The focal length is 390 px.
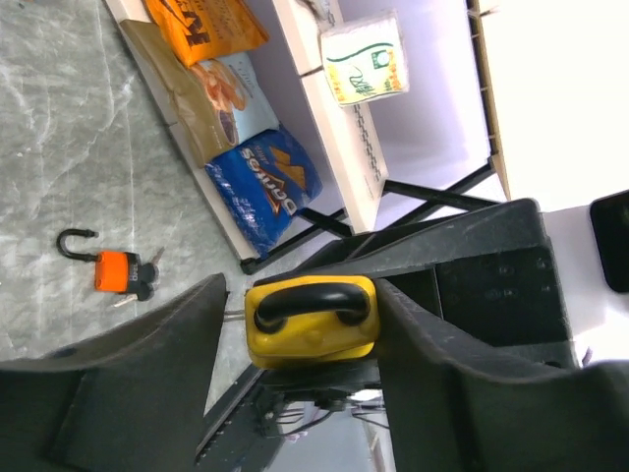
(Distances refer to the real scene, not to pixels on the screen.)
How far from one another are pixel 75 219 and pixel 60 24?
218mm

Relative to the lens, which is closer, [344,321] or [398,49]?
[344,321]

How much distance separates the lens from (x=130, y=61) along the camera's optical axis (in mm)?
498

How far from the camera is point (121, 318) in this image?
1.388ft

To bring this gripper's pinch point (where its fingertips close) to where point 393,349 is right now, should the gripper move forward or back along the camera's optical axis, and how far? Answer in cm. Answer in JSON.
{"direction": "back", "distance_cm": 5.0}

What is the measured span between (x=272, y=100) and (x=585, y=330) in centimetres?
72.9

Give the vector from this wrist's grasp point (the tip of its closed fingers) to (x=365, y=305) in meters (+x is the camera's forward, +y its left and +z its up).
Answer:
(-0.033, -0.022, -0.003)

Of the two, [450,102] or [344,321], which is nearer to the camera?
[344,321]

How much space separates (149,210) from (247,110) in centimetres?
23.4

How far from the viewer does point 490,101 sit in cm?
42.7

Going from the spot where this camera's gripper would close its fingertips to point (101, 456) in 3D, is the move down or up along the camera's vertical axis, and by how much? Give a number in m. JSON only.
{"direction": "down", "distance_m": 0.020}

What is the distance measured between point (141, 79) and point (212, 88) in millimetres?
94

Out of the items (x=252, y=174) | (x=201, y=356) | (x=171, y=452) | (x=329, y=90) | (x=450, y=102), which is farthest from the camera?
(x=450, y=102)

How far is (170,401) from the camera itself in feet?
0.291

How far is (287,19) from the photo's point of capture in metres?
0.425

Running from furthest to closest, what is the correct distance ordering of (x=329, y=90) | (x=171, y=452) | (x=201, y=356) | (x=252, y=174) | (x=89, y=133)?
(x=252, y=174)
(x=329, y=90)
(x=89, y=133)
(x=201, y=356)
(x=171, y=452)

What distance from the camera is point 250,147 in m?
0.643

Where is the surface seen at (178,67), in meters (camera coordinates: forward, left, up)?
(0.506, 0.178, 0.226)

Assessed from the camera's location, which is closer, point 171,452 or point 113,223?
point 171,452

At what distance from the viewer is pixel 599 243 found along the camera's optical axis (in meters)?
0.165

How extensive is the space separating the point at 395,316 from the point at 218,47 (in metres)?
0.591

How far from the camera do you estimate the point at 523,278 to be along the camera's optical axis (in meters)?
0.167

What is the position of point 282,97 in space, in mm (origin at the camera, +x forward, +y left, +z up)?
(784, 63, 287)

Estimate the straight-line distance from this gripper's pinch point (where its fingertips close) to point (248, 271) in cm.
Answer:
50.6

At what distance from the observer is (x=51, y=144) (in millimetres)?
385

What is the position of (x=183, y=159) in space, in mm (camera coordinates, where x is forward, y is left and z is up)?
(560, 190, 115)

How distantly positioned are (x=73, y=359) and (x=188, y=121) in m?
0.485
